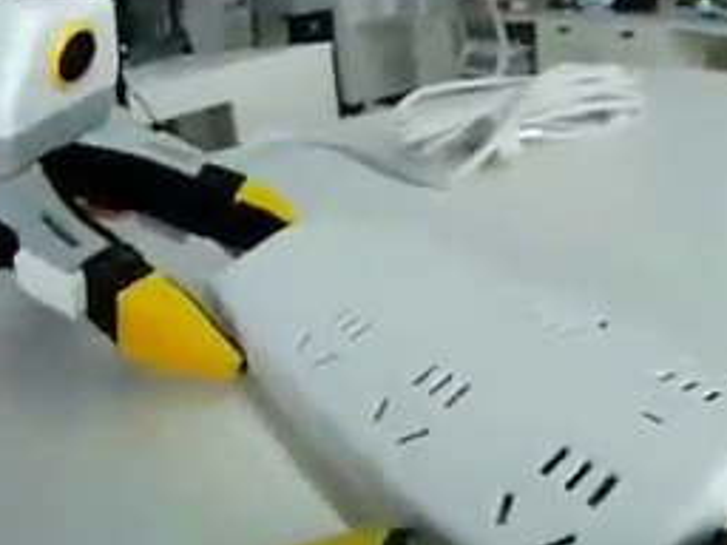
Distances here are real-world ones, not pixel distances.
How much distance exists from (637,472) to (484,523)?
0.033 m

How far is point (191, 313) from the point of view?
0.214 meters

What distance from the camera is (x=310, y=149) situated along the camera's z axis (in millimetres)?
556

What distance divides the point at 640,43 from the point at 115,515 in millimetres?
2841

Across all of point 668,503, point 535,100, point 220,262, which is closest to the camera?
point 668,503

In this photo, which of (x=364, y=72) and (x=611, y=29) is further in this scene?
(x=364, y=72)

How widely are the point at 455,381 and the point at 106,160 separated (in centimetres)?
19.4

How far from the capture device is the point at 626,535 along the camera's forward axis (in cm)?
9.9

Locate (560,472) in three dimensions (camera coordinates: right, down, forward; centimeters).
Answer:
(3.9, 4.2, 11.6)

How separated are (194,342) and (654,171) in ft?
1.067

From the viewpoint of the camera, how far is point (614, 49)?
2.527 m

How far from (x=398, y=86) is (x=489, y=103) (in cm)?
455.1

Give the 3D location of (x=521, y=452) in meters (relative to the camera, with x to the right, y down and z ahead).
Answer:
(0.033, 0.040, 0.124)

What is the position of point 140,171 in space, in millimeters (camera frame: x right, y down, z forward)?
(-106, -45, 266)

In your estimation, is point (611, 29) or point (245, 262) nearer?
point (245, 262)

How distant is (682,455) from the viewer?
0.108 metres

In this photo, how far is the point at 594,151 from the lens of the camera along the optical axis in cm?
43.7

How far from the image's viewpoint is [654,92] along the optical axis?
0.668 m

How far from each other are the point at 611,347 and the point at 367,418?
0.216ft

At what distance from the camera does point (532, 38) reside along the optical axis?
9.773 feet

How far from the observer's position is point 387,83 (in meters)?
4.782

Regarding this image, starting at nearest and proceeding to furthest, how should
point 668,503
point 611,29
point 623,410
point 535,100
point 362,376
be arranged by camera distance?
1. point 668,503
2. point 623,410
3. point 362,376
4. point 535,100
5. point 611,29

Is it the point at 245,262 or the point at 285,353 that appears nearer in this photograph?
the point at 285,353
